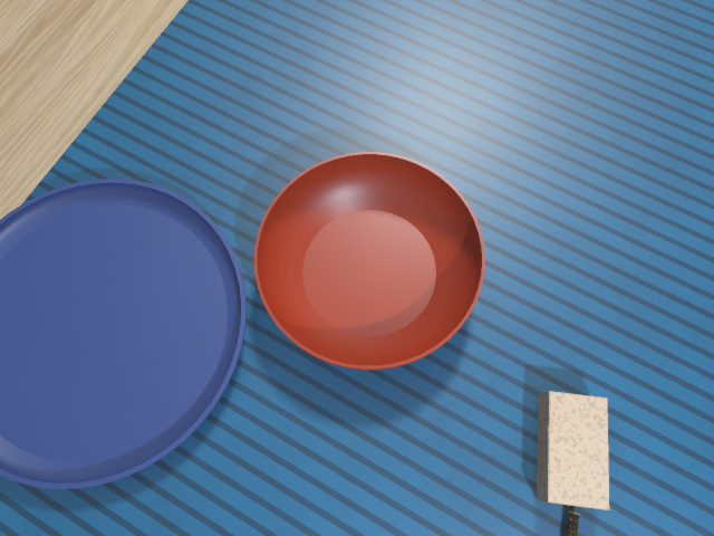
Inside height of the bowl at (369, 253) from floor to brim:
1.6 in
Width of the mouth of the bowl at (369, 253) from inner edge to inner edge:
6.7 in
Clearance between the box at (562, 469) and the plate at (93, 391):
9.0 in
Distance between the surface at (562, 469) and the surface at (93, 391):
13.9 in
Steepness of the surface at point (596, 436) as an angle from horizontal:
0°
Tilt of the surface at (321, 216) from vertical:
58°
